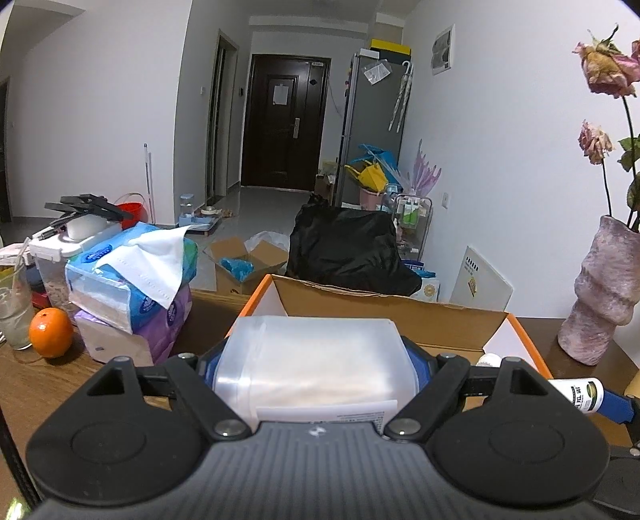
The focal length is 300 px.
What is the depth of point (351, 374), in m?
0.10
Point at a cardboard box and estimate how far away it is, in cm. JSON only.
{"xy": [267, 259], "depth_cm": 172.0}
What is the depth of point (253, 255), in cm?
174.7
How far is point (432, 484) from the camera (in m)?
0.04
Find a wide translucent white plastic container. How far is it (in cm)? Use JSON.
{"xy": [334, 367], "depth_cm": 10.2}
